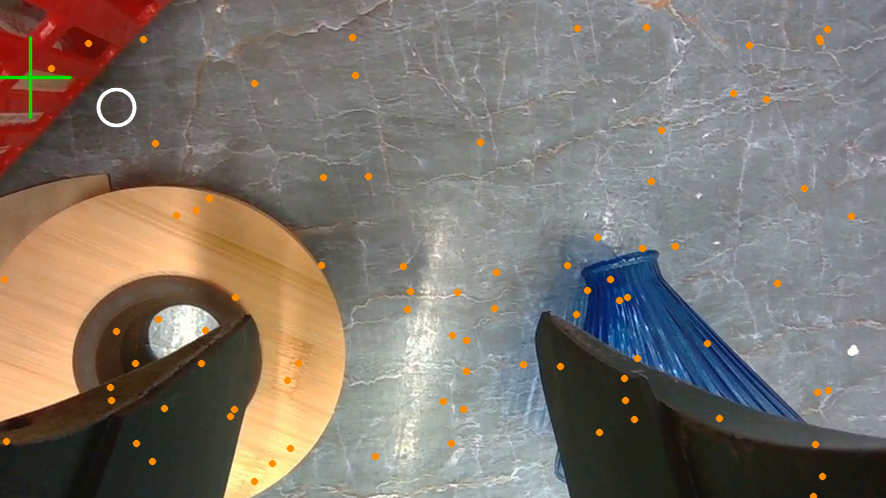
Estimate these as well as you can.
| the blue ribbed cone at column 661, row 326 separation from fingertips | 4 inches. |
